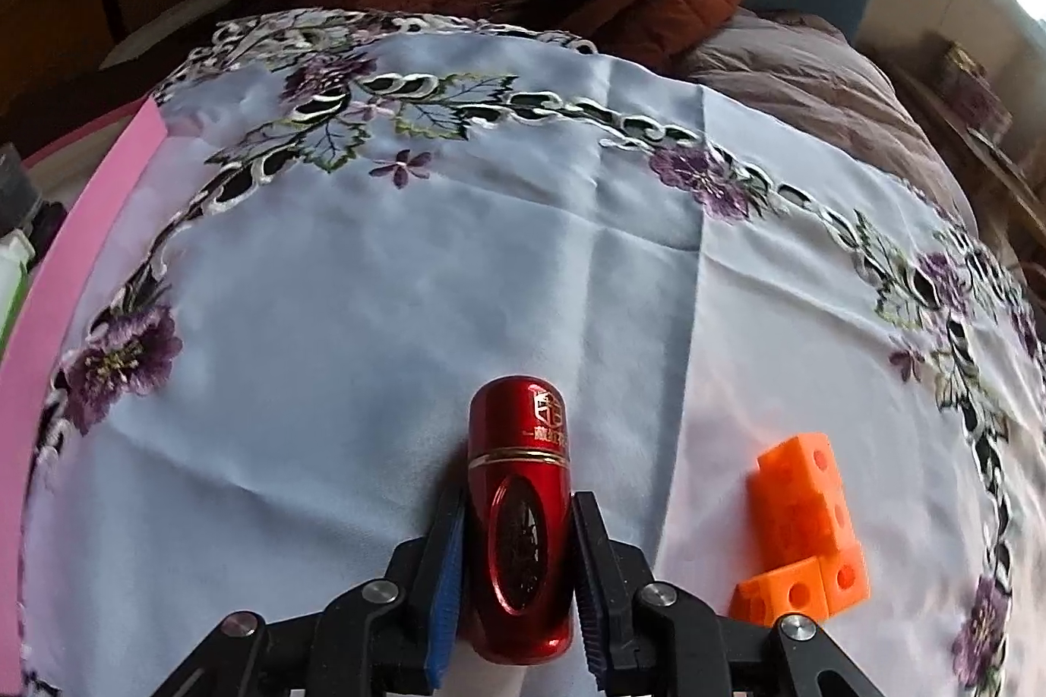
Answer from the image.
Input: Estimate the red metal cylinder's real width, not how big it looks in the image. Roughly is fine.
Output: It's about 2 cm across.
